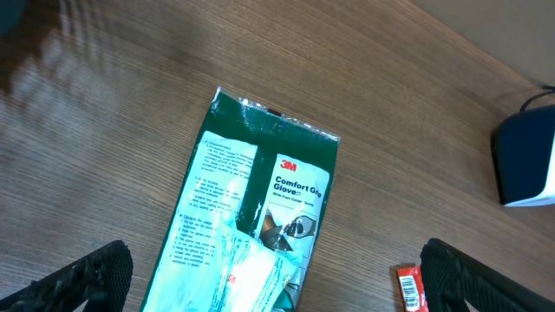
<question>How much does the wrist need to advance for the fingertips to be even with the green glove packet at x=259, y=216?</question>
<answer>131 mm.</answer>
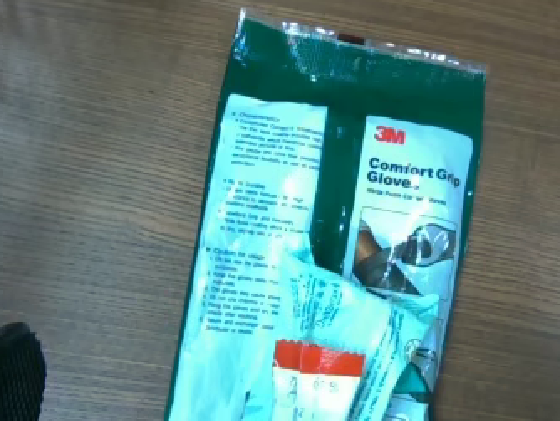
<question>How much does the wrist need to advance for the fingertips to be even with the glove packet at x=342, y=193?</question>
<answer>164 mm.</answer>
